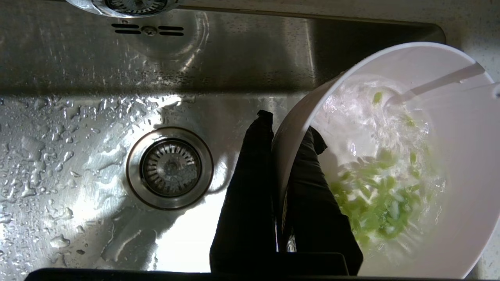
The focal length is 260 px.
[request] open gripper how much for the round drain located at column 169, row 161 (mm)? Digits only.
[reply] 115
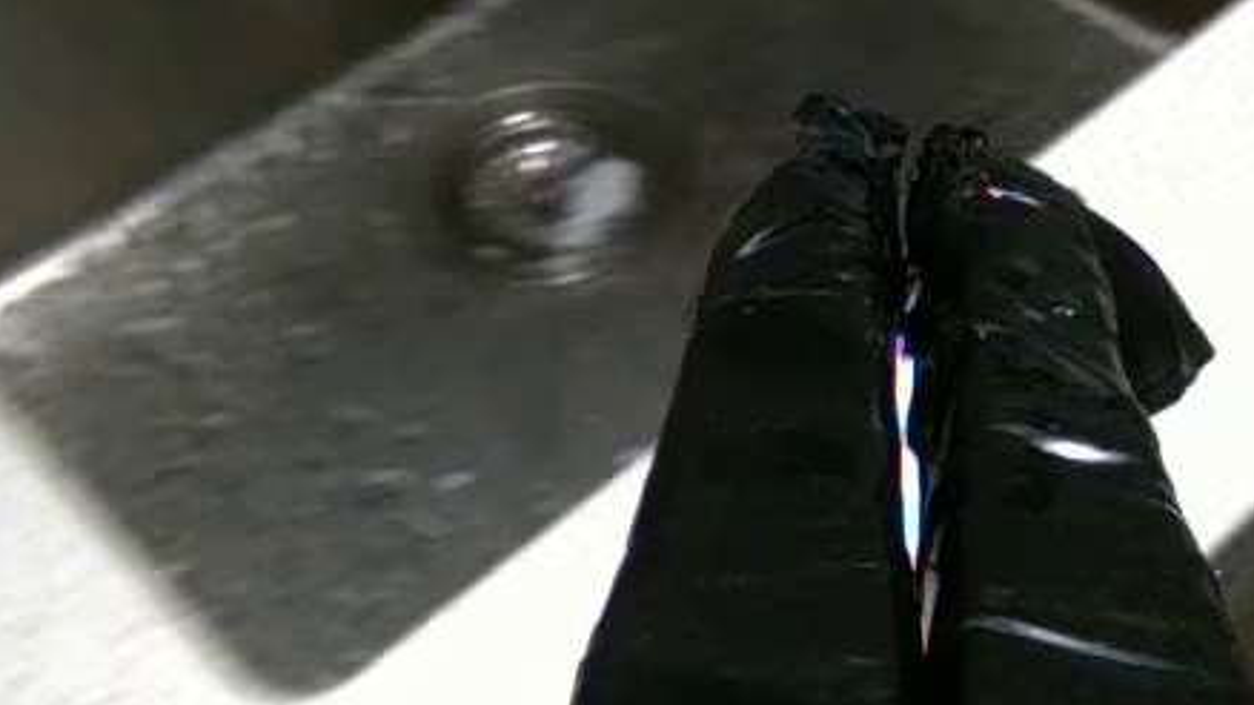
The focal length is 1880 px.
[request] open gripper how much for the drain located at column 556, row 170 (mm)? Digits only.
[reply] 91
